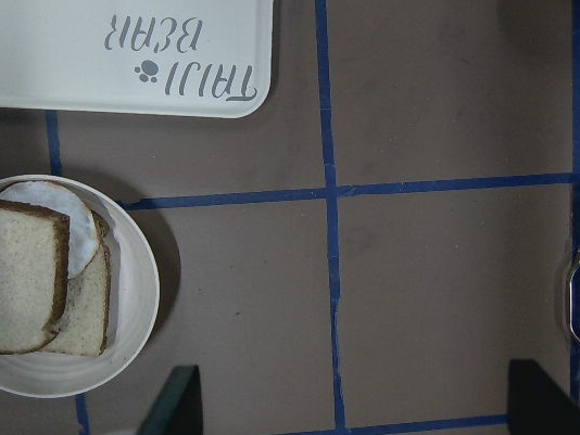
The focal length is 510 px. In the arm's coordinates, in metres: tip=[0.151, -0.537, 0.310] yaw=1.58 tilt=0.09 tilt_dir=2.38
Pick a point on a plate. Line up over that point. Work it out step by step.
Plate: at (40, 373)
Going straight down, the gripper lands at: (307, 239)
Offset right in the image ≈ -0.245 m
Offset up in the image ≈ -0.116 m
Image right, in the arm's axes = (cos(yaw), sin(yaw)) = (cos(1.58), sin(1.58)) = (-0.009, 1.000)
Image up, in the arm's axes = (-sin(yaw), cos(yaw)) = (-1.000, -0.009)
Move = offset right × image right + offset up × image up = -0.245 × (-0.009, 1.000) + (-0.116) × (-1.000, -0.009) = (0.118, -0.244) m
Target = tip + move = (0.151, -0.537) + (0.118, -0.244) = (0.269, -0.781) m
Length of the move = √(0.118² + (-0.244)²) = 0.271 m
Lined up before moving (within 0.02 m)? 0.271 ≥ 0.02, so no
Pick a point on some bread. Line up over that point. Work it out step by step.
Bread: at (15, 241)
Going straight down, the gripper lands at: (307, 239)
Offset right in the image ≈ -0.239 m
Offset up in the image ≈ 0.012 m
Image right, in the arm's axes = (cos(yaw), sin(yaw)) = (cos(1.58), sin(1.58)) = (-0.009, 1.000)
Image up, in the arm's axes = (-sin(yaw), cos(yaw)) = (-1.000, -0.009)
Move = offset right × image right + offset up × image up = -0.239 × (-0.009, 1.000) + 0.012 × (-1.000, -0.009) = (-0.010, -0.239) m
Target = tip + move = (0.151, -0.537) + (-0.010, -0.239) = (0.141, -0.776) m
Length of the move = √((-0.010)² + (-0.239)²) = 0.239 m
Lined up before moving (within 0.02 m)? 0.239 ≥ 0.02, so no
